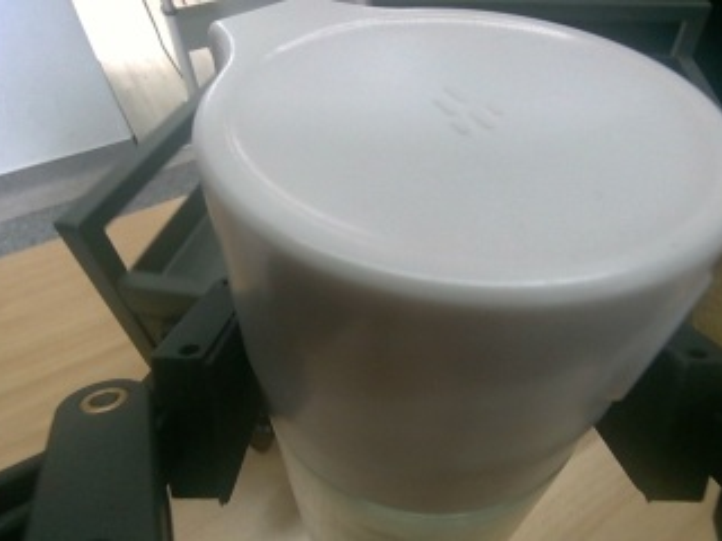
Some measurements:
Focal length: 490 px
If you stretched a string from the surface at <163, 402> straight to the surface at <32, 188>, how long would it be in m? 2.13
what depth is the surface at <84, 167> at
Answer in m. 1.90
please estimate depth for the surface at <84, 59>
Answer in m. 1.77
Distance of the surface at <163, 402> from the lens in m? 0.07
Is the surface at <73, 282> more remote from the camera than the surface at <80, 64>? no
Which is the closer of the two, the surface at <32, 188> or the surface at <190, 368>? surface at <190, 368>
